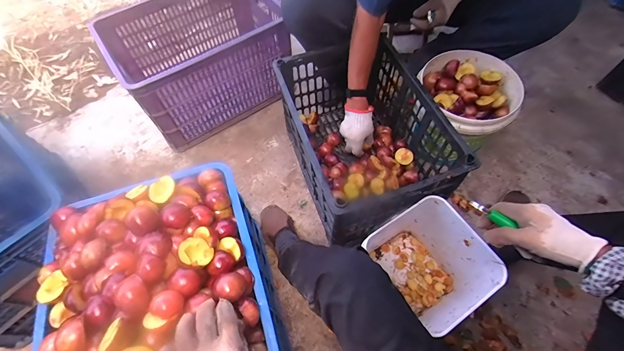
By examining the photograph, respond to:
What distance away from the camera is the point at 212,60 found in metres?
0.86

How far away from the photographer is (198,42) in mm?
1430

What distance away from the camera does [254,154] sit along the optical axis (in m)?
1.03

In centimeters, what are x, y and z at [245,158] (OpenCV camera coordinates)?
(-23.1, -6.0, 103.4)

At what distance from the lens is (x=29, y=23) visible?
144.8cm

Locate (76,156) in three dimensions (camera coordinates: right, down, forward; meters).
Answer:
(-0.810, -0.065, 1.022)

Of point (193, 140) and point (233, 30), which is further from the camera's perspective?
point (233, 30)

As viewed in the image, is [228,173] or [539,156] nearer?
[228,173]

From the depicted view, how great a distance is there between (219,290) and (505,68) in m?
0.91

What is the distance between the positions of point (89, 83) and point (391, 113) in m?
1.27

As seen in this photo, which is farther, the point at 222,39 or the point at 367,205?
the point at 222,39

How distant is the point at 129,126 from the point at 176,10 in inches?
24.34

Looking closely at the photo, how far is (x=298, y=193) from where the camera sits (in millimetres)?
954

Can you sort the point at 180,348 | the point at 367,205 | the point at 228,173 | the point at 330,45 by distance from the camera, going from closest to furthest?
the point at 180,348, the point at 228,173, the point at 367,205, the point at 330,45

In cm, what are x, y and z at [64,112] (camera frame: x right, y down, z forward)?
(-97.6, -24.9, 117.3)

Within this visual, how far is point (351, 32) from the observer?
0.81 m

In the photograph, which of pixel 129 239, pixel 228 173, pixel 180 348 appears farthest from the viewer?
pixel 228 173

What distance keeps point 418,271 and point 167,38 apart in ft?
4.90

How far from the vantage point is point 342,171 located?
926 mm

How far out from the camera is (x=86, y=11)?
1542 mm

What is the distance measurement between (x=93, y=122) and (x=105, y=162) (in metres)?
0.22

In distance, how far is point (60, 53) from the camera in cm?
136.0

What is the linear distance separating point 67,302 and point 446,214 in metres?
0.73
